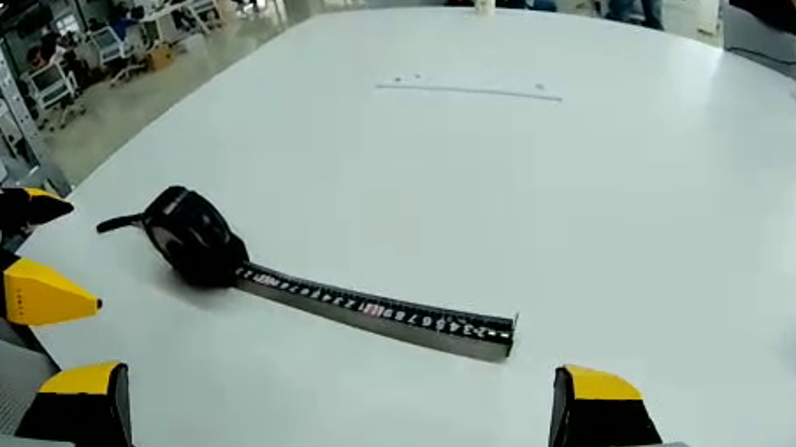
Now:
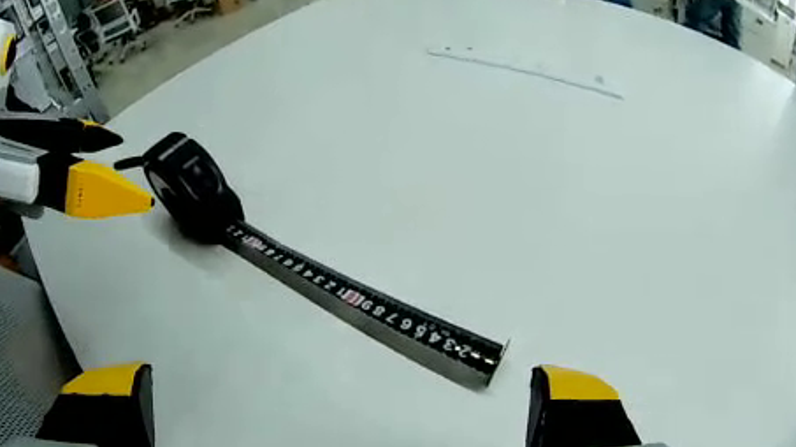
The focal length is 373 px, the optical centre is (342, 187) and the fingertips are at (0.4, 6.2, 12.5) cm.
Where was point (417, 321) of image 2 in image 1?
[435, 316]
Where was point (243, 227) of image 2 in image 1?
[252, 268]
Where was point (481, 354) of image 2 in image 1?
[496, 331]
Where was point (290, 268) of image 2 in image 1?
[308, 296]
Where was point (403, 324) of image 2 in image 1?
[424, 322]
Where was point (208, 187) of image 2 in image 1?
[217, 234]
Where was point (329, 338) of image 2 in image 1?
[352, 347]
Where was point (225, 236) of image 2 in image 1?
[235, 279]
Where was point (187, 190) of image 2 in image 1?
[197, 240]
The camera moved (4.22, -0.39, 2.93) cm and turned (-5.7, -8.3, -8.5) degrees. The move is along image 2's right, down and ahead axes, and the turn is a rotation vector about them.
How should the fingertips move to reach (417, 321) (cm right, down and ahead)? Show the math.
Same point in image 1: (435, 316)
Lens distortion: small
With the camera's turn undone = (435, 316) rotated by (5.7, 8.3, 8.5) degrees = (473, 297)
Shift in x = 473 - 417 = 56 px
Pixels from centre = 473 - 342 = 131 px
Depth = (focal length * move right - pixels from centre * move ahead) / shift = (373 * 4.22 - 131 * 2.93) / 56 = (1574.06 - 383.83) / 56 = 1190.23 / 56 = 21.3 cm
Right of the camera: about 4.5 cm
Down from the camera: about 8.1 cm
From the fingertips = (right, down, depth) - fingertips = (4.5, 8.1, 21.3) - (0.4, 6.2, 12.5) = (4.1, 1.9, 8.8) cm
Would closing now pinch that exact spot? no
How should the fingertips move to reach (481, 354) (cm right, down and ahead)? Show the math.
Same point in image 1: (496, 331)
Lens distortion: large, but it has little effect on this depth
With the camera's turn undone = (496, 331) rotated by (5.7, 8.3, 8.5) degrees = (535, 324)
Shift in x = 535 - 481 = 54 px
Pixels from centre = 535 - 342 = 193 px
Depth = (focal length * move right - pixels from centre * move ahead) / shift = (373 * 4.22 - 193 * 2.93) / 54 = (1574.06 - 565.49) / 54 = 1008.57 / 54 = 18.7 cm
Right of the camera: about 7.9 cm
Down from the camera: about 9.6 cm
From the fingertips = (right, down, depth) - fingertips = (7.9, 9.6, 18.7) - (0.4, 6.2, 12.5) = (7.5, 3.4, 6.2) cm
Would closing now pinch that exact spot? no
